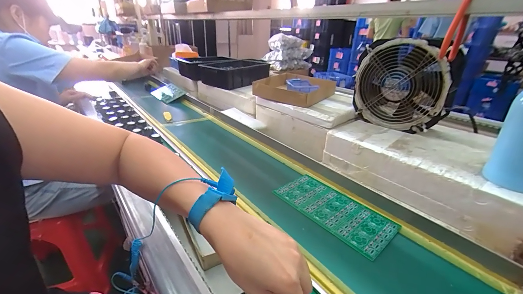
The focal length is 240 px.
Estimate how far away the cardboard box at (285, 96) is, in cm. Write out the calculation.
Opposite edges: (254, 81), (331, 96)
True span ≈ 28.2 cm
Span in pixels = √((331 - 254)² + (96 - 81)²) = 78 px
Distance from the camera = focal length · true span / span in pixels = 240 · 28.2 / 78 = 86.8 cm
